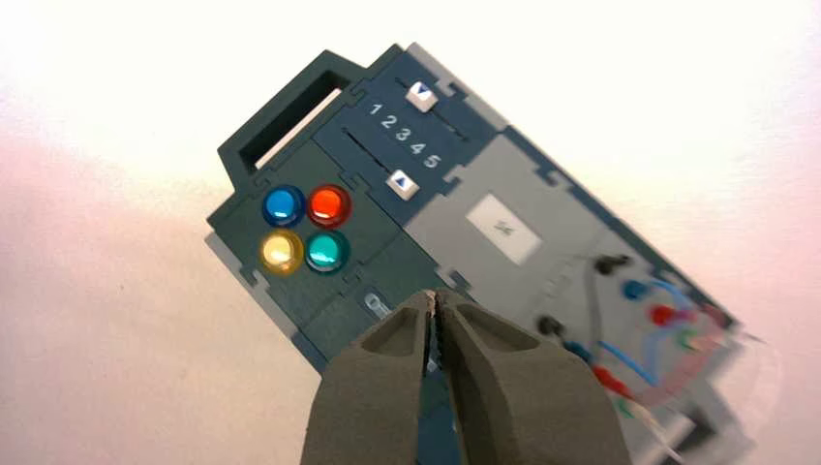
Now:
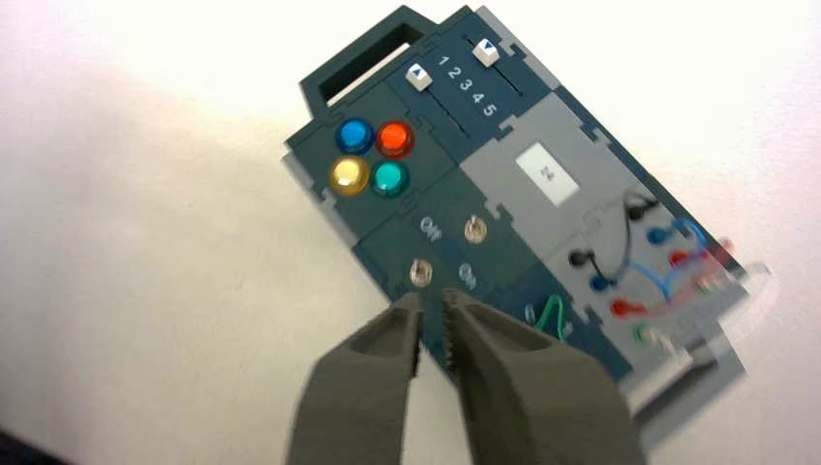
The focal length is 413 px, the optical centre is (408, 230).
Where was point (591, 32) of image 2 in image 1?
[542, 51]
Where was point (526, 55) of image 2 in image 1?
[467, 95]
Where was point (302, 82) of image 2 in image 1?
[220, 150]
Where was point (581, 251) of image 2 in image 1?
[550, 315]
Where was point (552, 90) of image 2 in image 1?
[499, 131]
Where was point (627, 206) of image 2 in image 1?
[597, 258]
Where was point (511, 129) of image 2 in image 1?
[458, 181]
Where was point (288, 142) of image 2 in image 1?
[209, 221]
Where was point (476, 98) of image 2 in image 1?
[416, 148]
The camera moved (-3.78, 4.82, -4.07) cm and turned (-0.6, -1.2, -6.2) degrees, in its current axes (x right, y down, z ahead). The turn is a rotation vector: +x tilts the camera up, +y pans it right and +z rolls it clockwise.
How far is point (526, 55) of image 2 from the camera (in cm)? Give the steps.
Same point in image 1: (467, 95)
Lens distortion: small
With the camera's turn undone = (467, 95) rotated by (0.6, 1.2, 6.2) degrees = (491, 97)
Disparity in y = 97 - 55 = 42 px
Pixels from centre = 97 - 230 = -133 px
Depth = (focal length * move down - pixels from centre * move ahead) / disparity = (413 * 4.82 - (-133) * (-4.07)) / 42 = (1990.66 - 541.31) / 42 = 1449.35 / 42 = 34.5 cm
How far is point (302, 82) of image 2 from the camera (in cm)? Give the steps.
Same point in image 1: (220, 150)
Lens distortion: small
With the camera's turn undone = (220, 150) rotated by (0.6, 1.2, 6.2) degrees = (240, 127)
Disparity in x = 240 - 302 = -62 px
Pixels from centre = 240 - 408 = -168 px
Depth = (focal length * move right - pixels from centre * move ahead) / disparity = (413 * (-3.78) - (-168) * (-4.07)) / (-62) = (-1561.14 - 683.76) / (-62) = -2244.9 / (-62) = 36.2 cm
